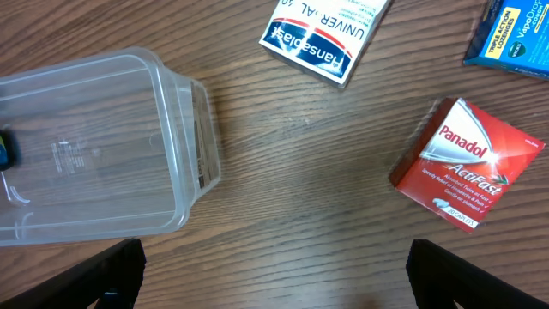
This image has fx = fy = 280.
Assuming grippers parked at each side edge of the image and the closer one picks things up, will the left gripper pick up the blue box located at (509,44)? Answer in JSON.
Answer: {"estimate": "no"}
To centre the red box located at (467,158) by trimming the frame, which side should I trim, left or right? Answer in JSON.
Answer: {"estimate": "left"}
